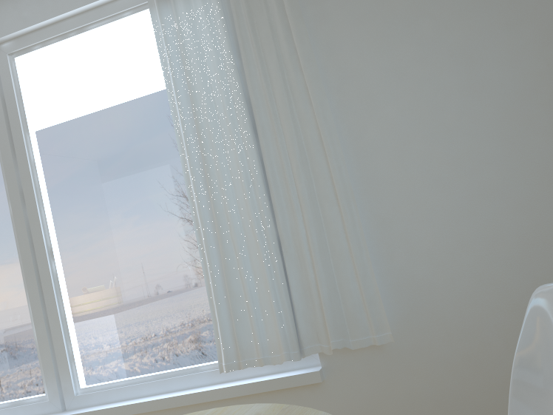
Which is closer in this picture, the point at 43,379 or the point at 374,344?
the point at 374,344

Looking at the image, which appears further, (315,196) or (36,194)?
(36,194)

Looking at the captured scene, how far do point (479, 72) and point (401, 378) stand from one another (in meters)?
1.30

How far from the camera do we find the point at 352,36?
281 centimetres

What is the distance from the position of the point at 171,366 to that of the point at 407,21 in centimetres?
191

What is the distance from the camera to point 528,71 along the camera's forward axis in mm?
2609

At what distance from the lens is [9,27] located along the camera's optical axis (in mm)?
3304

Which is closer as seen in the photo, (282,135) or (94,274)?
(282,135)

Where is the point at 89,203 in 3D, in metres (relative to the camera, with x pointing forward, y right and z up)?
(3.28, -0.94, 0.02)

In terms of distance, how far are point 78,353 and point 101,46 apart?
5.07 feet

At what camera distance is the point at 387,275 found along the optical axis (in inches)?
109

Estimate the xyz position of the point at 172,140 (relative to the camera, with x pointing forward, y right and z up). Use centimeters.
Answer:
(315, -50, 32)

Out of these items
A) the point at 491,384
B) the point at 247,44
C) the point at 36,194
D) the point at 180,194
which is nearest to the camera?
the point at 491,384

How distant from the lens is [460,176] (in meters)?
2.68

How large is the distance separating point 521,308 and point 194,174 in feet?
4.86

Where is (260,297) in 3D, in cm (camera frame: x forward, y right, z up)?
(281, -7, -38)

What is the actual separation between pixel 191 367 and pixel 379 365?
910 millimetres

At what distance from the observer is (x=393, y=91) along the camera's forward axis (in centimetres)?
276

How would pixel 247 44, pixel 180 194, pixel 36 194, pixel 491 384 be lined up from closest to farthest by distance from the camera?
1. pixel 491 384
2. pixel 247 44
3. pixel 180 194
4. pixel 36 194

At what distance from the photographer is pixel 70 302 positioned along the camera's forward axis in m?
3.31

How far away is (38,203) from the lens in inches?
132

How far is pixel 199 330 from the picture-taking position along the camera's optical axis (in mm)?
3114

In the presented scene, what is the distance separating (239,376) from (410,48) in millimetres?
1645
